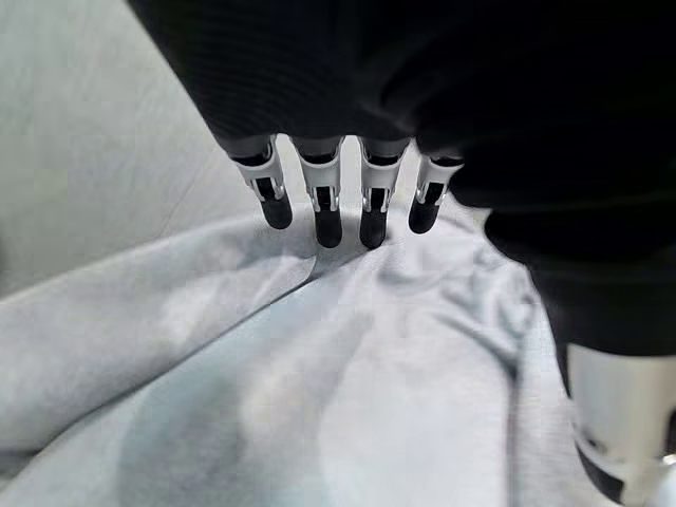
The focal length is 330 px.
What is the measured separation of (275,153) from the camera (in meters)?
0.125

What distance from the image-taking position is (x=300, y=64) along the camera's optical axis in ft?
0.195

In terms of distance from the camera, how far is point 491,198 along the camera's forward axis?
60 mm

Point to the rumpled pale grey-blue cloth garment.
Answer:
(316, 401)

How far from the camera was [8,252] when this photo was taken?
0.193 metres

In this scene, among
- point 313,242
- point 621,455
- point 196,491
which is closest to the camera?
point 621,455

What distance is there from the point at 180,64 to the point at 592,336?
0.093 metres

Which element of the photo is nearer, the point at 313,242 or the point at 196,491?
the point at 196,491

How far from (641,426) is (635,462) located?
0.013 metres

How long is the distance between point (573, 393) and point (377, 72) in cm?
7.9

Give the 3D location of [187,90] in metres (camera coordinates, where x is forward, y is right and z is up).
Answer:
(0.070, -0.033, 0.039)

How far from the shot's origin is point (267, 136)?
0.341ft

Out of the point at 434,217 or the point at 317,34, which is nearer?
the point at 317,34

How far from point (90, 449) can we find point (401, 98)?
17.3 centimetres

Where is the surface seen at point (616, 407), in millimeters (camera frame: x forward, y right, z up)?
(68, 56, -28)

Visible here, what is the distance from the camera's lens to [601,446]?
0.075 meters

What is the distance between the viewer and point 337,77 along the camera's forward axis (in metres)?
0.061

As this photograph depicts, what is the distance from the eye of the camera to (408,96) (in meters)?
0.057
